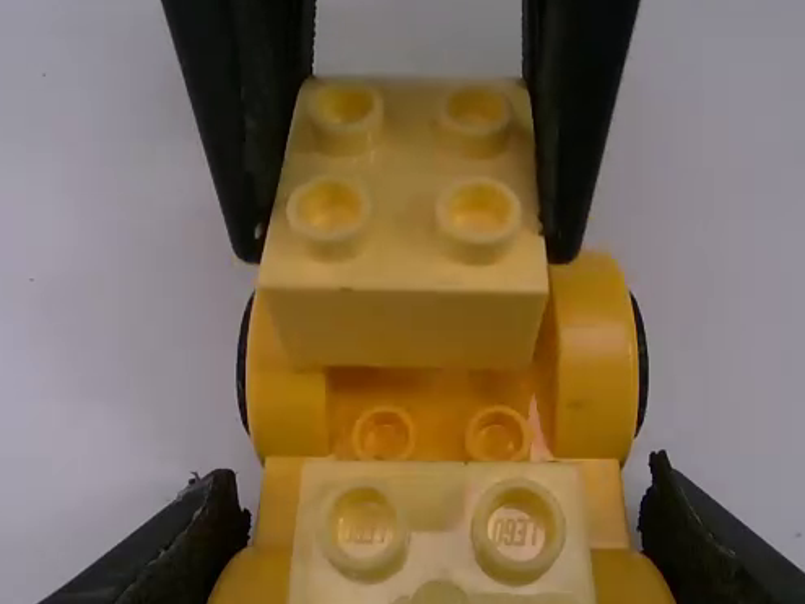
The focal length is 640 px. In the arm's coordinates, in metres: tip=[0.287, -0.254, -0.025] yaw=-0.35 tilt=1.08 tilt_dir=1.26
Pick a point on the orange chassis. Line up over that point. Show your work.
Orange chassis: at (607, 355)
Going straight down, the gripper lands at: (433, 508)
Offset right in the picture ≈ 0.025 m
Offset up in the picture ≈ 0.016 m
Picture right, in the arm's axes = (cos(yaw), sin(yaw)) = (cos(-0.35), sin(-0.35)) = (0.939, -0.343)
Picture up, in the arm's axes = (-sin(yaw), cos(yaw)) = (0.343, 0.939)
Move = offset right * picture right + offset up * picture up = 0.025 * (0.939, -0.343) + 0.016 * (0.343, 0.939) = (0.029, 0.006) m
Goal = tip + move = (0.287, -0.254) + (0.029, 0.006) = (0.316, -0.248) m
Length of the move = sqrt(0.029^2 + 0.006^2) = 0.030 m
Lined up before the move (within 0.02 m)? 0.030 >= 0.02, so no
